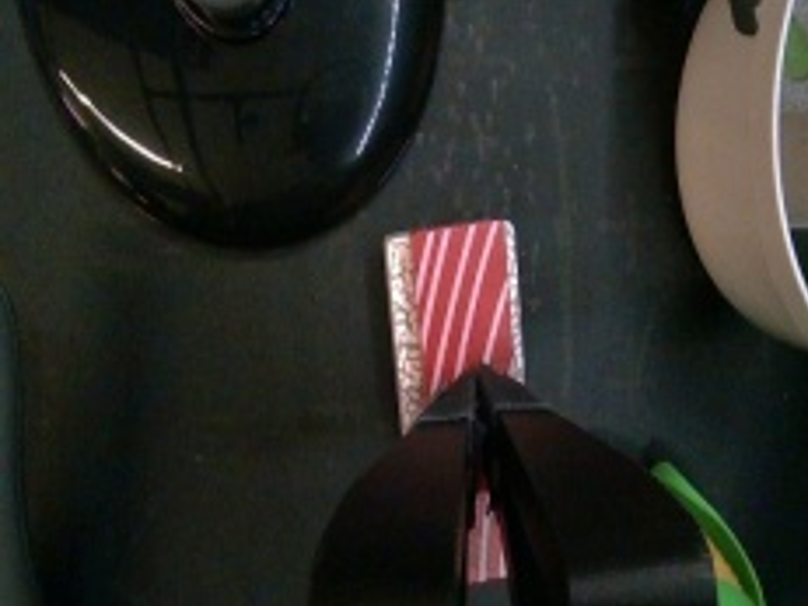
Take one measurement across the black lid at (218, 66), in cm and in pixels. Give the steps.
Real size ≈ 9.9 cm
Opposite edges: (40, 66), (435, 66)
Apparent size = 435 − 40 = 395 px
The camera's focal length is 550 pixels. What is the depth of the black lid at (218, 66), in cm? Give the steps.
Depth = focal length × real size ÷ apparent size = 550 × 9.9 ÷ 395 = 13.8 cm
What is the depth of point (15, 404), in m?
0.139
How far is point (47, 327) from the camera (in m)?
0.148
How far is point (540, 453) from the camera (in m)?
0.097
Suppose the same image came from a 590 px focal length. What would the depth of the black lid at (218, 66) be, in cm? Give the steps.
Depth = focal length × real size ÷ apparent size = 590 × 9.9 ÷ 395 = 14.8 cm
